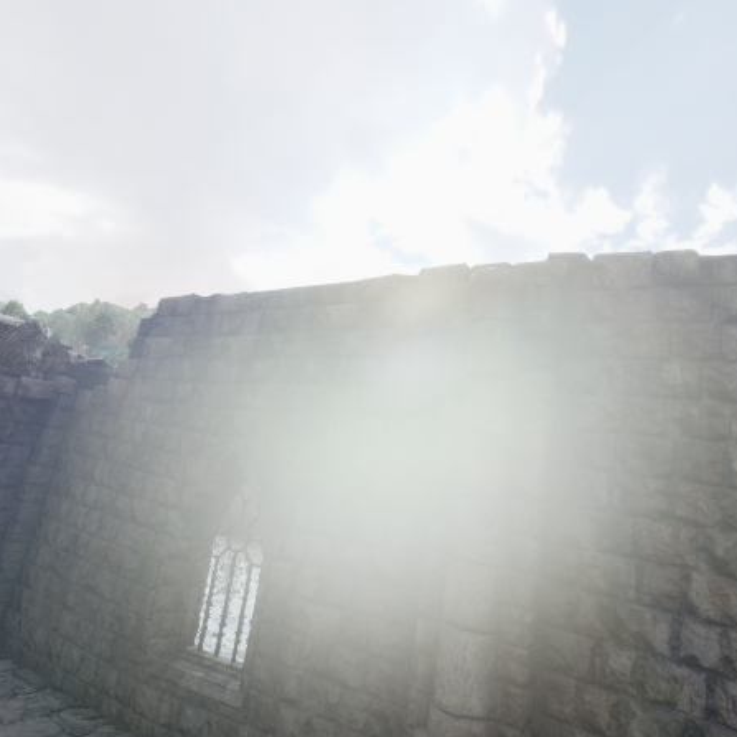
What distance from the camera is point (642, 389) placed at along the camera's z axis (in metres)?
5.56

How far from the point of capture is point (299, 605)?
7.47 m

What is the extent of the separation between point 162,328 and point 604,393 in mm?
8158

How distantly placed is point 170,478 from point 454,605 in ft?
18.5

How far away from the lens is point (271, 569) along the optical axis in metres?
7.85

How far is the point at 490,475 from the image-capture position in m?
5.80

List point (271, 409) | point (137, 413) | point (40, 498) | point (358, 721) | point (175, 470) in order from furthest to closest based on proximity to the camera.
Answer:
point (40, 498)
point (137, 413)
point (175, 470)
point (271, 409)
point (358, 721)

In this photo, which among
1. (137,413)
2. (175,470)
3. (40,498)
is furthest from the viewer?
(40,498)

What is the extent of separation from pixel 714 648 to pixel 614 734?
1293 mm

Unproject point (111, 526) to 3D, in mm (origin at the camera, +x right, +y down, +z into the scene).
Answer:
(-4451, 2733, 10006)

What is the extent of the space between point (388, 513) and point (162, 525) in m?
4.34

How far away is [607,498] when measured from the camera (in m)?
5.56

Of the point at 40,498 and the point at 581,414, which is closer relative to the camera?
the point at 581,414

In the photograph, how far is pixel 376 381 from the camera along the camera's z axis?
7.50 m

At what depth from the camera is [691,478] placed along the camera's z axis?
16.9 feet

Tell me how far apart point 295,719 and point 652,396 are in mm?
5948

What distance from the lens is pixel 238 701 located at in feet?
25.3

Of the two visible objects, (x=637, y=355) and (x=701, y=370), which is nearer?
(x=701, y=370)

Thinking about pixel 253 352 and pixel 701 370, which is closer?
pixel 701 370

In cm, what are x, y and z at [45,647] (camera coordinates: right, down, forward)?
(-553, 478, 1017)

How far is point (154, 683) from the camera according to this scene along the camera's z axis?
340 inches

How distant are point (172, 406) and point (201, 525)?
2.16 meters

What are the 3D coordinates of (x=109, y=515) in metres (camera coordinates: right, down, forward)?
(-4.53, 2.56, 10.11)
